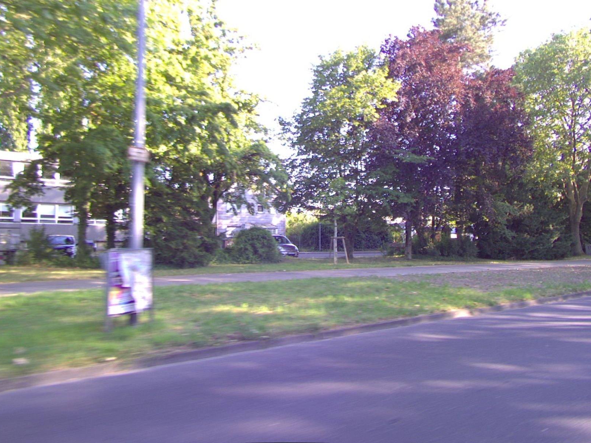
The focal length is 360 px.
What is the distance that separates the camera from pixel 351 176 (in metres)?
21.3

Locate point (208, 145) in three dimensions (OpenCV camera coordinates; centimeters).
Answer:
(-325, -272, 1349)

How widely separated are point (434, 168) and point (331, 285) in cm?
1477

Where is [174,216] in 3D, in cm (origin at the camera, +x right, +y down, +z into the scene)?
(-505, -20, 1510)

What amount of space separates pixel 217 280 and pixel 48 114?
8.50 meters

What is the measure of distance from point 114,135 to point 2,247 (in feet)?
33.2

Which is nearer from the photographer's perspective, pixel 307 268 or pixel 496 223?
pixel 307 268

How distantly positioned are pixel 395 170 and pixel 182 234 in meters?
13.4

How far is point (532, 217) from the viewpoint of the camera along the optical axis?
27.4 m

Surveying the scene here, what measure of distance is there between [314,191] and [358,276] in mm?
12049

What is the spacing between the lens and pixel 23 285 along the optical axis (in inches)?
325

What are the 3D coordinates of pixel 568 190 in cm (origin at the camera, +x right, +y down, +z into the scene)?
(2579, -279, 3495)

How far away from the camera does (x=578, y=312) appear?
768cm

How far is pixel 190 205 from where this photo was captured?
18.5m

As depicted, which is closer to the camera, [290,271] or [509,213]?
[290,271]

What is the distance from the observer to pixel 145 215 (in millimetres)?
16855

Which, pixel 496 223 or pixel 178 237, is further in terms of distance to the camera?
pixel 496 223

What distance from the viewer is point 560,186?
34.5 meters

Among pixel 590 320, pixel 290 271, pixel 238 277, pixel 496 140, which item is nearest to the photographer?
pixel 590 320

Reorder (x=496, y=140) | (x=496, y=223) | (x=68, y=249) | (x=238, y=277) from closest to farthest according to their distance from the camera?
(x=238, y=277) → (x=68, y=249) → (x=496, y=140) → (x=496, y=223)

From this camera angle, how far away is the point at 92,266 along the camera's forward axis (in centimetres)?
1314

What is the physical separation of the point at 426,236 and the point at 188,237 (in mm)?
18917

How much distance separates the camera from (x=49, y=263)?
13817 mm
